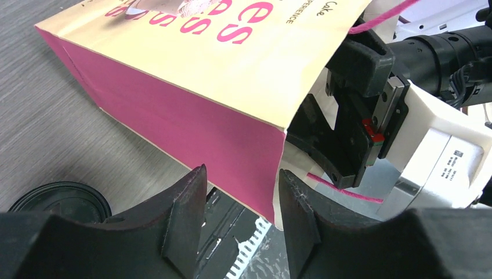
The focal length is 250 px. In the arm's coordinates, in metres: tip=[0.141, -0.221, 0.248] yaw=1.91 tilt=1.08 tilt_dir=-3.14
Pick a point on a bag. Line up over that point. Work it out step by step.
Bag: pixel (202, 78)
Where the gripper would land: (241, 171)
Offset right in the image ≈ -0.027 m
Offset up in the image ≈ 0.052 m
Image right, in the arm's axes = (cos(yaw), sin(yaw)) = (cos(1.91), sin(1.91)) = (-0.333, 0.943)
Image up, in the arm's axes = (-sin(yaw), cos(yaw)) = (-0.943, -0.333)
Move = offset right · image right + offset up · image up = -0.027 · (-0.333, 0.943) + 0.052 · (-0.943, -0.333) = (-0.040, -0.043) m
Goal = tip + move = (0.141, -0.221) + (-0.040, -0.043) = (0.101, -0.264) m
Distance to move = √((-0.040)² + (-0.043)²) = 0.059 m
Already lined up (within 0.02 m)? 0.059 ≥ 0.02, so no
